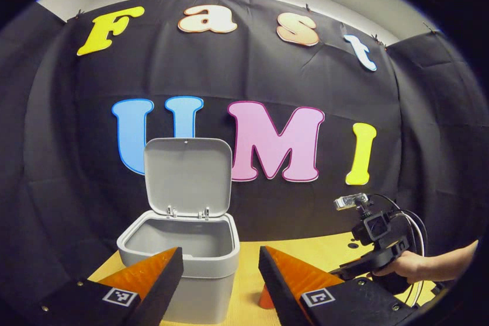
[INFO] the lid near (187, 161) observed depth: 40 cm
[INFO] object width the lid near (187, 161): 20 cm
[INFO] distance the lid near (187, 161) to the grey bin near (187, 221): 16 cm
